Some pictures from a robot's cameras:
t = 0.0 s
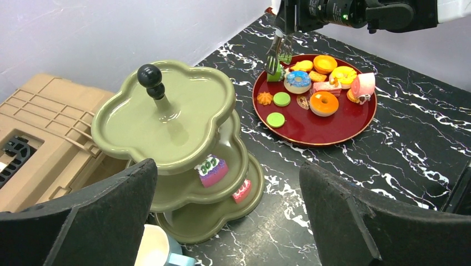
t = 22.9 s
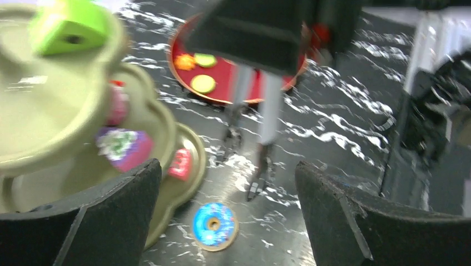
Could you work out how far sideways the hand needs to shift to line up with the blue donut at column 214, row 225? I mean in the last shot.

left: 2.3 centimetres

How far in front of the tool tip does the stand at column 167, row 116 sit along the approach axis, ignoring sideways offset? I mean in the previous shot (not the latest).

15.5 centimetres

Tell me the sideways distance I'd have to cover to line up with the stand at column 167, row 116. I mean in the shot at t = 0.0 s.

left: 8.8 centimetres

